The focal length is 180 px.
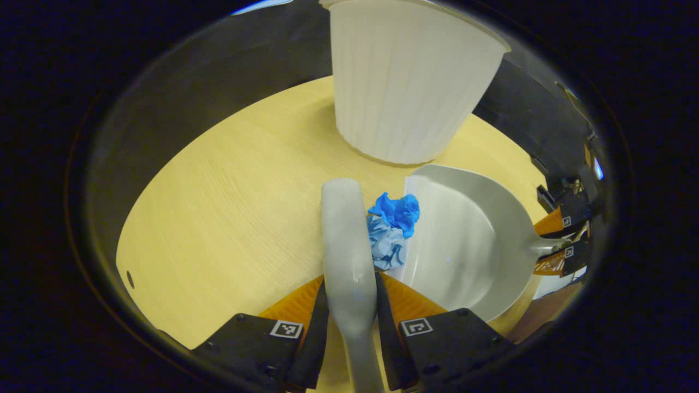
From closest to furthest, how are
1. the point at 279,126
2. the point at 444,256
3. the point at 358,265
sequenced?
1. the point at 358,265
2. the point at 444,256
3. the point at 279,126

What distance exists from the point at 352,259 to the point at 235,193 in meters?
0.162

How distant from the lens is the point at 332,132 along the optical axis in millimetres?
238

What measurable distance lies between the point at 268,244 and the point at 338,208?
0.085 meters

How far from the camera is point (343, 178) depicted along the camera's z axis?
0.157 meters

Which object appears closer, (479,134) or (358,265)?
(358,265)

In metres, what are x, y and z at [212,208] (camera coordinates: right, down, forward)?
(-0.168, 0.013, 0.167)

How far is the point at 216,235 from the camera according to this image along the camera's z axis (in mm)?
153

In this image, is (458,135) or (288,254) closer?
(288,254)

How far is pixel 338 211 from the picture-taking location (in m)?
0.139

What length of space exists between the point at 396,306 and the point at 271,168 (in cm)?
20.7

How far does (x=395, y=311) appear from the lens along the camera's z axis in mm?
82

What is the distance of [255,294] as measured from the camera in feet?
0.429

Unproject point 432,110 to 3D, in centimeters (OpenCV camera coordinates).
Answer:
(7.8, -9.4, 12.9)

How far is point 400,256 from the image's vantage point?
0.140m

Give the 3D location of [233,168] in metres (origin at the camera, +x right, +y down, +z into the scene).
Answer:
(-0.156, -0.048, 0.197)

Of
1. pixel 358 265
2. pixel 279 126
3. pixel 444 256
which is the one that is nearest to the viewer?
pixel 358 265

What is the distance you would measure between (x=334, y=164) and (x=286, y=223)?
9.8cm

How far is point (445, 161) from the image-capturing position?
0.740 feet

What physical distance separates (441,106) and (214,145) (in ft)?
1.078

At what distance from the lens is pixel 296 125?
243mm

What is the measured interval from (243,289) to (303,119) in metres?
0.283
